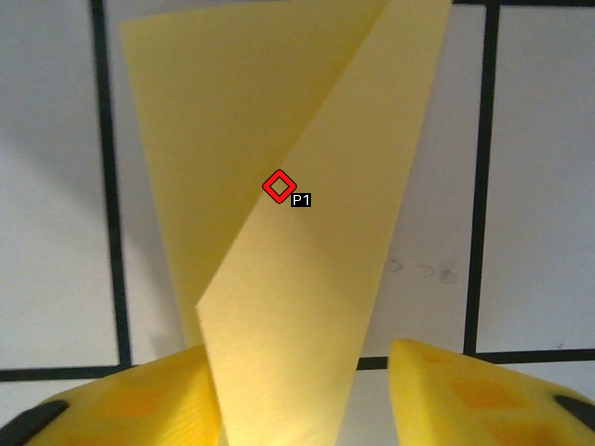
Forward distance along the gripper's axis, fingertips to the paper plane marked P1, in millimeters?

22mm

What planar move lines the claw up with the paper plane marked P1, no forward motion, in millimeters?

left by 7mm, then up by 39mm

